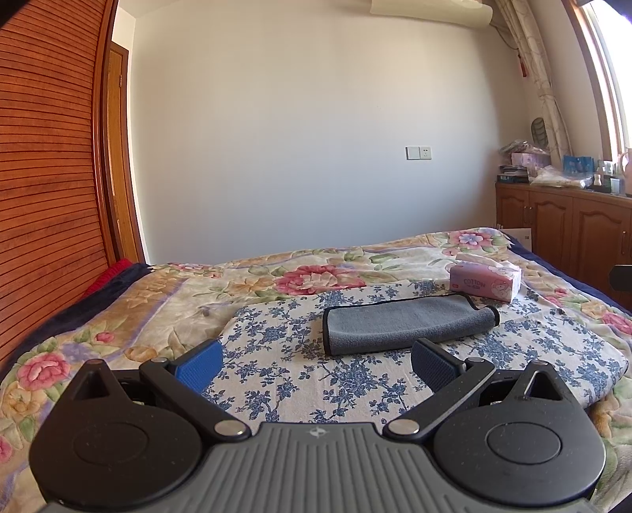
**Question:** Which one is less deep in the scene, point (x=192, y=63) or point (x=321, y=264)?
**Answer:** Point (x=321, y=264)

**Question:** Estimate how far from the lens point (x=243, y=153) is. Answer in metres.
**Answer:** 1.69 m

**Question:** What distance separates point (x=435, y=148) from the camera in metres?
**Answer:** 1.69 m

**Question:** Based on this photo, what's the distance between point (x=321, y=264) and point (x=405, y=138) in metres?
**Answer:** 1.20 m

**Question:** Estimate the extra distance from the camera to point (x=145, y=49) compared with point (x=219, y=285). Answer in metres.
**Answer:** 0.50 m

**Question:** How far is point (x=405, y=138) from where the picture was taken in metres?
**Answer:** 1.68 m

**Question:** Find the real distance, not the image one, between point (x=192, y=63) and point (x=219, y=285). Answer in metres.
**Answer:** 1.66 m

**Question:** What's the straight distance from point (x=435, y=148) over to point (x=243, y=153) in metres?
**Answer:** 1.24 m

